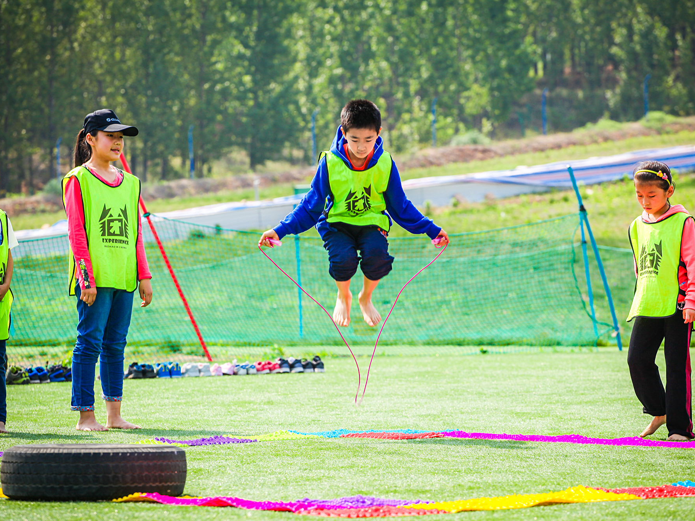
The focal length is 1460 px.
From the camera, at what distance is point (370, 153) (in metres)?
9.88

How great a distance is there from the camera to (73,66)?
70507 millimetres

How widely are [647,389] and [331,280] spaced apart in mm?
21517

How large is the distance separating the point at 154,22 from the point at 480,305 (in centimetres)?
5074

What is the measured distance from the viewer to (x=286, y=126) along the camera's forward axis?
7797 centimetres

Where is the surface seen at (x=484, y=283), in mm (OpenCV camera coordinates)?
(2788, 478, 29724)

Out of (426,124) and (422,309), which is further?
(426,124)

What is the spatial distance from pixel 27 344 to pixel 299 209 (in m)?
12.5

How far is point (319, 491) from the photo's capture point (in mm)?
6080

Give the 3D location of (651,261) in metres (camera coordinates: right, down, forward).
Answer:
(1.82, 0.00, 8.75)

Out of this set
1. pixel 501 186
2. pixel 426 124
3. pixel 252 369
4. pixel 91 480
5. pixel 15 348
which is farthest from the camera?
pixel 426 124

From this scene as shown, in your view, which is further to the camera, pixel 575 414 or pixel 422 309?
pixel 422 309

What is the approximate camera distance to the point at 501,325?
2563 centimetres

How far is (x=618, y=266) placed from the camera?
1255 inches

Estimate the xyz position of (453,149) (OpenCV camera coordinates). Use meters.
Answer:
(4.63, -4.87, 63.83)

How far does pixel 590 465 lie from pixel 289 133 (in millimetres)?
71623

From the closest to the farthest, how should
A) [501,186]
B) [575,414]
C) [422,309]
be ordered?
[575,414]
[422,309]
[501,186]

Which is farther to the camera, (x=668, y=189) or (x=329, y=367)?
(x=329, y=367)

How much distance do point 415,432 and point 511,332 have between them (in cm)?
1559

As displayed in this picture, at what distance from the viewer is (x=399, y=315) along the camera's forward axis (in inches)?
1096

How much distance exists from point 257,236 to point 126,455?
26388 millimetres

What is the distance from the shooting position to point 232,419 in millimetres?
10423

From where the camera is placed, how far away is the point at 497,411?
10.8 metres
